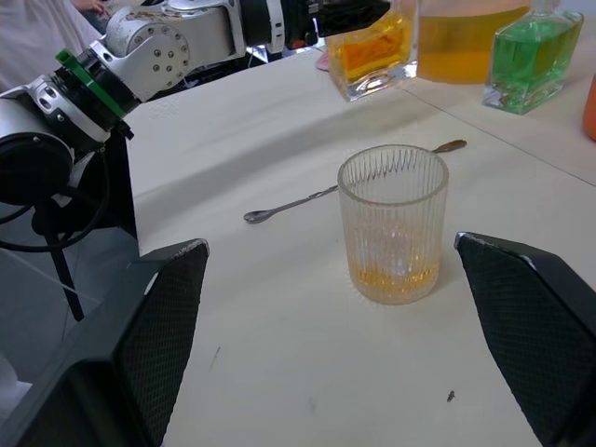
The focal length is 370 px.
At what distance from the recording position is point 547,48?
390 millimetres

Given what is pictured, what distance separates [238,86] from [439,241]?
1.679ft

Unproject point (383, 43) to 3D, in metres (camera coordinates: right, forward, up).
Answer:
(0.099, 0.426, 0.208)

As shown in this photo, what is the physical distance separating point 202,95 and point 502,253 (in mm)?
633

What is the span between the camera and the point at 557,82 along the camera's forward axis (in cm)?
43.8

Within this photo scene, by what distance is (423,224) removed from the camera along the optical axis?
21.1 centimetres

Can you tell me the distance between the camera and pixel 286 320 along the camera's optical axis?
0.870 feet

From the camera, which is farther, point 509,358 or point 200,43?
point 200,43

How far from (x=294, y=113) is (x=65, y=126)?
30.5 cm

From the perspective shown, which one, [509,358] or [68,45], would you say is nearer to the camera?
[509,358]

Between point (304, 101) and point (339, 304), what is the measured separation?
36.9 centimetres

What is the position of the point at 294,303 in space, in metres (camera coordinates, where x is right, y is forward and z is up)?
(-0.003, 0.275, -0.062)

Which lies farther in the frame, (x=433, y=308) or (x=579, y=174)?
(x=579, y=174)

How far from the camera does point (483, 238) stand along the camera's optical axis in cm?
9.5

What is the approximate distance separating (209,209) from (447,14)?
0.39 meters

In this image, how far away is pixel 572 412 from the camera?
0.06m

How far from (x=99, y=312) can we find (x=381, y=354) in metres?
0.21

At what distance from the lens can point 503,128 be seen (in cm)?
40.9

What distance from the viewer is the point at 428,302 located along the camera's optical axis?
10.13 inches

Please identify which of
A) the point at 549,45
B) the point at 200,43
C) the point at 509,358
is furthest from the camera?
the point at 549,45

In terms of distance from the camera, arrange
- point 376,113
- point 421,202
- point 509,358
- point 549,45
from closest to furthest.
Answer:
point 509,358, point 421,202, point 549,45, point 376,113

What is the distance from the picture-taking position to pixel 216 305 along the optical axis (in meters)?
0.29

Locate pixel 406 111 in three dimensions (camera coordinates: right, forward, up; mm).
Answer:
(141, 476, 143)
